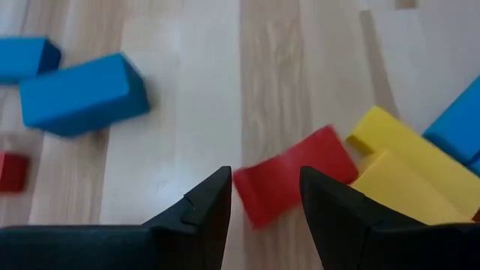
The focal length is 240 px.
Projected onto the approach axis, the distance from the fingertips to the red block seen at (289, 184) comes to 21mm.
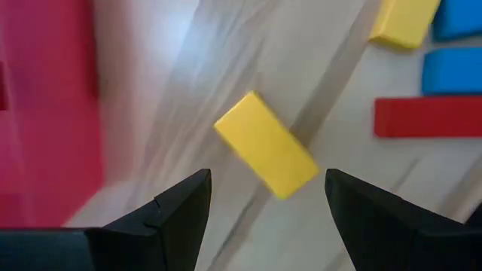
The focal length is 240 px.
Projected onto the approach axis, the distance from the fingertips to the single yellow block seen at (265, 145) comes to 28mm.
